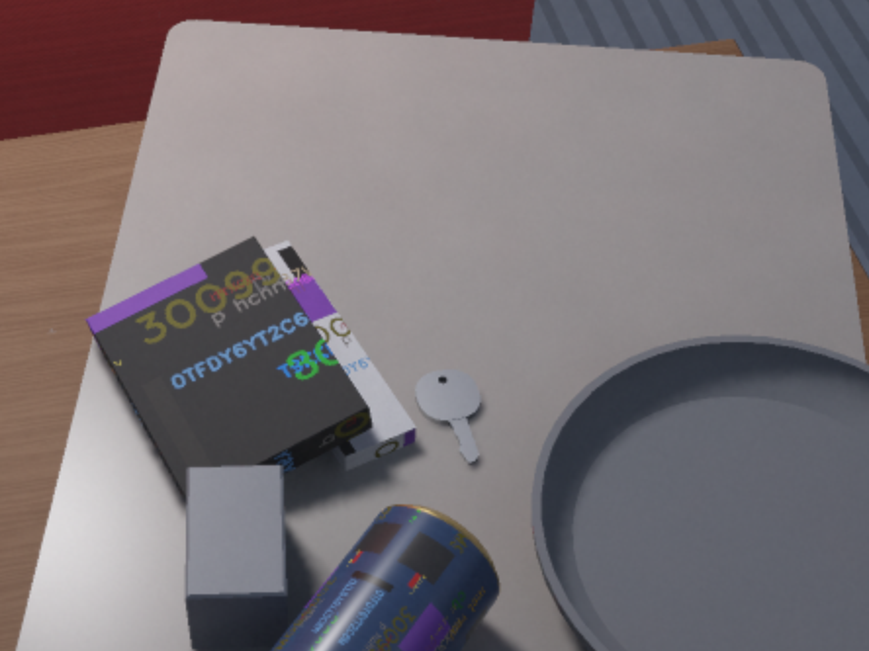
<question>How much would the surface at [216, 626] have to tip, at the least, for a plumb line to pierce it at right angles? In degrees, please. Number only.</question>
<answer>90</answer>
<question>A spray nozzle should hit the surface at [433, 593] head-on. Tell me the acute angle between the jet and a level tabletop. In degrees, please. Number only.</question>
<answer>60</answer>
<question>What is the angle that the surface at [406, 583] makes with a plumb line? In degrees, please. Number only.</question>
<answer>81</answer>
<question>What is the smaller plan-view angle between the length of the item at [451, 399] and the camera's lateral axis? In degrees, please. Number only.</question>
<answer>74</answer>
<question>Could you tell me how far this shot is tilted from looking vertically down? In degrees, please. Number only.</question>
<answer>41</answer>
